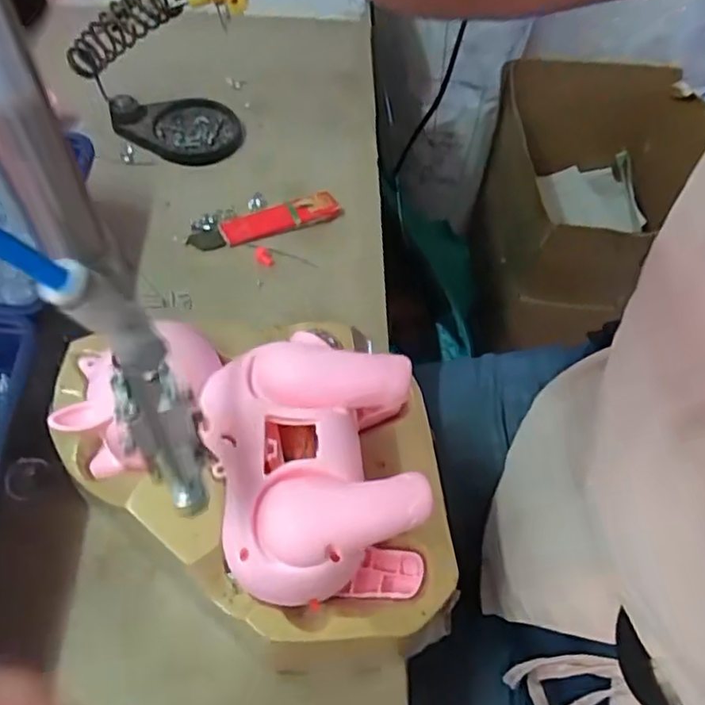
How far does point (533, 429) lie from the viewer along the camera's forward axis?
405 mm

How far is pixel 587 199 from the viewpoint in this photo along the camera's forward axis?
1078mm

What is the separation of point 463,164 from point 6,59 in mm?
974

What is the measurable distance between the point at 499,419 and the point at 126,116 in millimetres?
352

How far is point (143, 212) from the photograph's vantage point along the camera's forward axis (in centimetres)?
44.5

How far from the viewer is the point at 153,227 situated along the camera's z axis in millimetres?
440

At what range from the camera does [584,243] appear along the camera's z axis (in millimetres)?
800

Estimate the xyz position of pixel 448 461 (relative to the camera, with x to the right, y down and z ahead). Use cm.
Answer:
(6.6, 7.8, 43.4)

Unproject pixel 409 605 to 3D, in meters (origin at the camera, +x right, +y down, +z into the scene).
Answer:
(0.025, 0.111, 0.263)

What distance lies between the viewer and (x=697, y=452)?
0.216m

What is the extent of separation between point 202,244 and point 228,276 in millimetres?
35

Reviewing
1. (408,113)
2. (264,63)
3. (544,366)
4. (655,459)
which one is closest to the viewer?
(655,459)

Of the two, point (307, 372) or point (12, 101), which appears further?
point (307, 372)

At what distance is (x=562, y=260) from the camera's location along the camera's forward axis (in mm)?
823

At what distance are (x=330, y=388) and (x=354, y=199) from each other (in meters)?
0.237

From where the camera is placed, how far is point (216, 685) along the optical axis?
0.899ft

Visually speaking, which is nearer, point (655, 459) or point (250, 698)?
point (655, 459)

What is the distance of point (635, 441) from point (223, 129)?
381mm

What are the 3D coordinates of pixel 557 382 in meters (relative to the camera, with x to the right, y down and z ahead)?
(0.132, 0.022, 0.410)

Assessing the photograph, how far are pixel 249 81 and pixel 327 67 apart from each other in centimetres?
6.7

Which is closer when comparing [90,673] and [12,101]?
[12,101]

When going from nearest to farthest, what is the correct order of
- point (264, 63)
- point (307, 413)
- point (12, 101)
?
point (12, 101) < point (307, 413) < point (264, 63)

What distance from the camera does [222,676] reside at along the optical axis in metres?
0.277
